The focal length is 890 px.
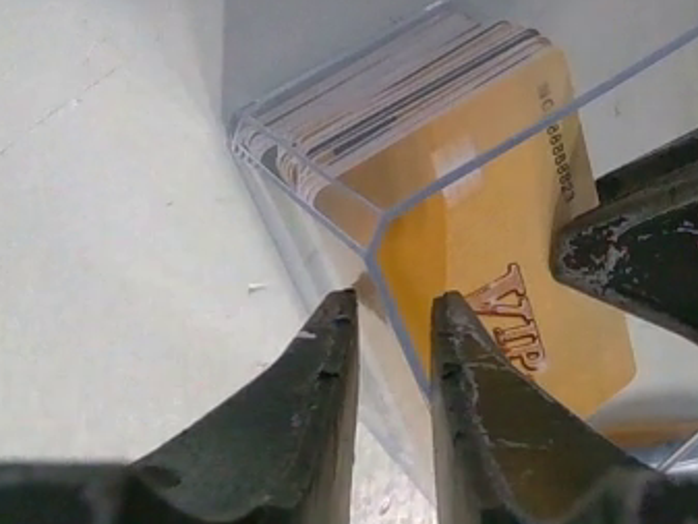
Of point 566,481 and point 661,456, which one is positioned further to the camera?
point 661,456

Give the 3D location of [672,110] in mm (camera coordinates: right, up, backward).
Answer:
(88, 41, -236)

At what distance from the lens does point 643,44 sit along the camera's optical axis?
22.1cm

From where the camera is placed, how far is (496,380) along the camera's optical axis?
0.340 ft

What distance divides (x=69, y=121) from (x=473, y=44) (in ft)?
0.251

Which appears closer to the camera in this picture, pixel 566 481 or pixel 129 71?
pixel 566 481

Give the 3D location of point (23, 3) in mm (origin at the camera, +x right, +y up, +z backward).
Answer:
(-55, 44, -151)

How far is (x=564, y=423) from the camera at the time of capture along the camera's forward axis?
0.090m

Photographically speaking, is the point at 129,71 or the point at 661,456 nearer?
the point at 129,71

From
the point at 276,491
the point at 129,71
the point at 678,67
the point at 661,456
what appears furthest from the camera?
the point at 661,456

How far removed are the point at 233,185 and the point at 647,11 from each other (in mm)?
115

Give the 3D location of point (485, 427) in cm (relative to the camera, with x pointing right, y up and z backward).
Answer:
(1.4, -1.6, -8.9)

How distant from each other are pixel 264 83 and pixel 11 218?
5.4cm

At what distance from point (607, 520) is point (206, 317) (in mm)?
160

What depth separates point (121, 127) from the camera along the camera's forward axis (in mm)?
168

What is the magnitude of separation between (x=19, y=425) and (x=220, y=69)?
0.265 ft

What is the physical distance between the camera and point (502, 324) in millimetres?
175

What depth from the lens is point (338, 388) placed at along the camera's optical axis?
0.340 feet

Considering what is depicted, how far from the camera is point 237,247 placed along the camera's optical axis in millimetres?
189

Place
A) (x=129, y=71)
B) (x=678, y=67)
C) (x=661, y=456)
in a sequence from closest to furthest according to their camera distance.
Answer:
1. (x=129, y=71)
2. (x=678, y=67)
3. (x=661, y=456)

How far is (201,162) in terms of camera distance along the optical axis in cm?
17.8

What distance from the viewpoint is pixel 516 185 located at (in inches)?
6.41
